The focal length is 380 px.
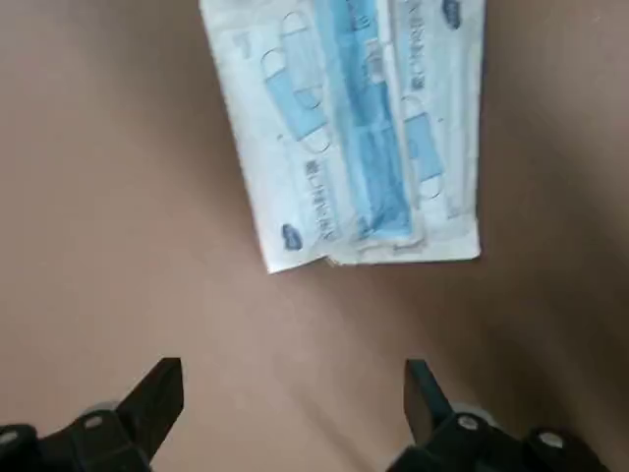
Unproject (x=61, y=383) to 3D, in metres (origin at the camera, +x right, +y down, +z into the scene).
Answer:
(-0.247, 0.138, 0.366)

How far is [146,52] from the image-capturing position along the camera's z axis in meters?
0.316

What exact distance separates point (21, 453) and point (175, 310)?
0.281 metres

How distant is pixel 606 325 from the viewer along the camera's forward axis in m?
0.416

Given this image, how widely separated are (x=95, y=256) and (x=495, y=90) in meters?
0.398

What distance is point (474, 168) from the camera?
1.173 feet

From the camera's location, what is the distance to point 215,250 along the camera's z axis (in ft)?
1.164

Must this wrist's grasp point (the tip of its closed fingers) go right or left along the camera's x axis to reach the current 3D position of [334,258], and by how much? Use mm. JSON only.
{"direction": "right", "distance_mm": 26}

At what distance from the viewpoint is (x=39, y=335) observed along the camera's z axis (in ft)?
1.163

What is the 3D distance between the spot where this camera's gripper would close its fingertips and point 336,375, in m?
0.255

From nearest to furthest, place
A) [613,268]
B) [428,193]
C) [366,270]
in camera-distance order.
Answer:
[428,193] → [366,270] → [613,268]

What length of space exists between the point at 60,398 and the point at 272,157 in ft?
1.025

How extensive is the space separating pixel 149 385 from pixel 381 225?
256 mm

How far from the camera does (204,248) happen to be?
1.160 feet

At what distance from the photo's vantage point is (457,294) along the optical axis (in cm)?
38.9

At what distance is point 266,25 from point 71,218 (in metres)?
0.239

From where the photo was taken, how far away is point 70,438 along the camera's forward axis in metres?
0.092

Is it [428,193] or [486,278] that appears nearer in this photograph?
[428,193]

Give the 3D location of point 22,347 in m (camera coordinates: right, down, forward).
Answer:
(-0.276, 0.100, 0.355)

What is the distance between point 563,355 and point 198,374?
1.291 ft

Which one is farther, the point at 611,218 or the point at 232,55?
the point at 611,218

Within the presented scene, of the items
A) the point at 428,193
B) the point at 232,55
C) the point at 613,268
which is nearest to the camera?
the point at 232,55

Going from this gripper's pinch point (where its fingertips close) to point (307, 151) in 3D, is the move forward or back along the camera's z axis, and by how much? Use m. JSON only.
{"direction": "forward", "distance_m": 0.170}

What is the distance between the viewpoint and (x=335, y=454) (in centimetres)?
41.3

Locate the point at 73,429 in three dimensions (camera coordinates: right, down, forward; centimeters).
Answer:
(-6.1, 4.7, 9.5)

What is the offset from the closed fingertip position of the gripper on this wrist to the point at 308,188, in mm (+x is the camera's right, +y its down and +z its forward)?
(1, -97, 178)

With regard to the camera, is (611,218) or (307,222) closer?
(307,222)
